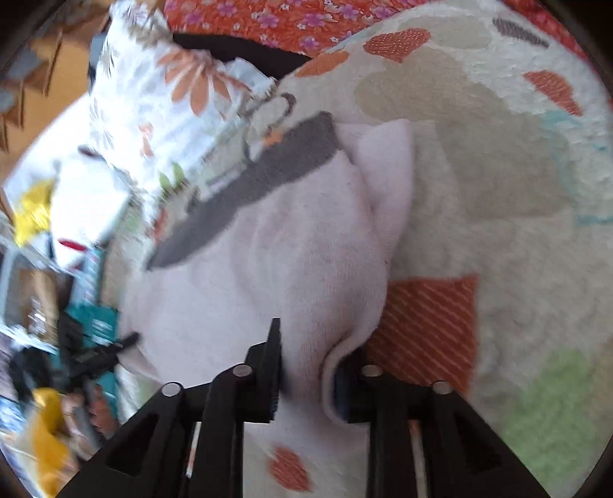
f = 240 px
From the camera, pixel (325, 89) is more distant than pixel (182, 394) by 152 mm.
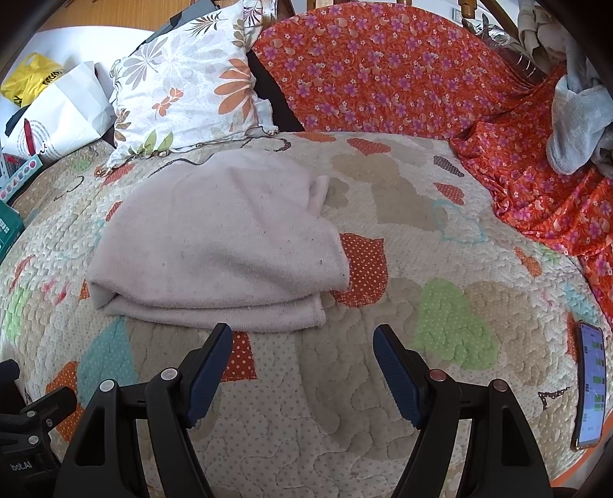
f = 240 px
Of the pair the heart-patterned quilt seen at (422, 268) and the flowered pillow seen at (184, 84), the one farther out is the flowered pillow.
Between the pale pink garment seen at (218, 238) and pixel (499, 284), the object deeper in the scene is pixel (499, 284).
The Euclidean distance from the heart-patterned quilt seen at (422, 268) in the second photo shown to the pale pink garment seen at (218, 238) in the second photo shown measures 185 mm.
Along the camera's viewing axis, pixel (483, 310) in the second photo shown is 173 mm out.
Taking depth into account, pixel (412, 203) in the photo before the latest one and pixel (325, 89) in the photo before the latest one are 183 mm apart.
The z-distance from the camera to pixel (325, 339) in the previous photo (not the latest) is 95 mm.
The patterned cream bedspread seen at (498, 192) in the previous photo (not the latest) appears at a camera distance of 102 mm.
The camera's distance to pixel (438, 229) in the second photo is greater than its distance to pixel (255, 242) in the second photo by 100 mm.
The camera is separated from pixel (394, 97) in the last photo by 439 mm.
